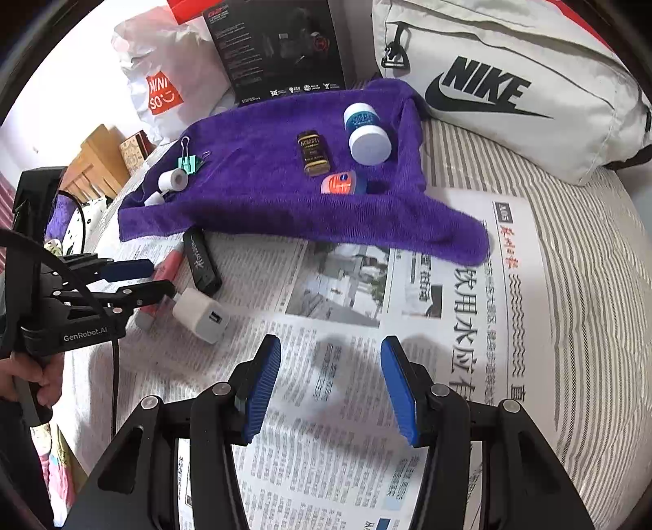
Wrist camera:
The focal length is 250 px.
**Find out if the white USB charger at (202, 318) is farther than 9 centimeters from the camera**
yes

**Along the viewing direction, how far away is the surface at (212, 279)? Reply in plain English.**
That's 17.0 centimeters.

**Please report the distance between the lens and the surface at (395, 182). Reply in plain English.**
The depth is 15.6 centimeters.

